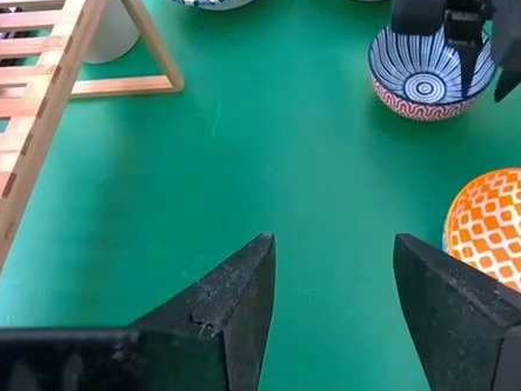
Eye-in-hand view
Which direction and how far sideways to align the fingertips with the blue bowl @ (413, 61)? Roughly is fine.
right by 11 centimetres
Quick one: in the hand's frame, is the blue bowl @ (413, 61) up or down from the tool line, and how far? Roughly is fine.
up by 4 centimetres
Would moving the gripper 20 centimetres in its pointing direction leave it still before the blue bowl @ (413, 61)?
yep
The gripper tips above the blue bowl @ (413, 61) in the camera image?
nope
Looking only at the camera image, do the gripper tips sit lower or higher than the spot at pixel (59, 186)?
lower
